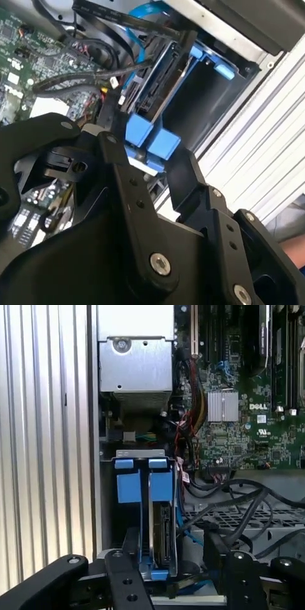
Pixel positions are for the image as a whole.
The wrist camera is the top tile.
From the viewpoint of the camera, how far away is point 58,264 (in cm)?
6.0

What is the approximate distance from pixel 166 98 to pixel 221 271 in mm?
164

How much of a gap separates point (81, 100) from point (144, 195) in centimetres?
29.3

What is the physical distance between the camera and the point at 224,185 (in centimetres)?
44.8

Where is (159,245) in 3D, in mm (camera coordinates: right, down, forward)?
(2, 26, 71)

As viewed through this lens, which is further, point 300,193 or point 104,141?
point 300,193

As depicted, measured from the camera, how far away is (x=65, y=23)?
305mm

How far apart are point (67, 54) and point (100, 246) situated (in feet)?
1.011

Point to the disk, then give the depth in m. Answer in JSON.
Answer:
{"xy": [160, 75], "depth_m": 0.209}

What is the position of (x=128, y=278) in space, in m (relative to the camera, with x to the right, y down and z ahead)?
(-0.006, 0.032, 0.064)

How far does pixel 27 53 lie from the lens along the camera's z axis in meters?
0.320

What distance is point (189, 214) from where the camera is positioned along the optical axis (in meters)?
0.129

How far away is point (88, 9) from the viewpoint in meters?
0.172

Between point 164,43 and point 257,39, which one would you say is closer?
point 257,39

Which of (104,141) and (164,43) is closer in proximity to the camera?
(104,141)

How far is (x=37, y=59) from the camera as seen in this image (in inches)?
12.71

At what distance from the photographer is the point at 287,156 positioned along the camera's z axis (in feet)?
1.373

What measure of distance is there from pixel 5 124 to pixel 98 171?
1.071 feet
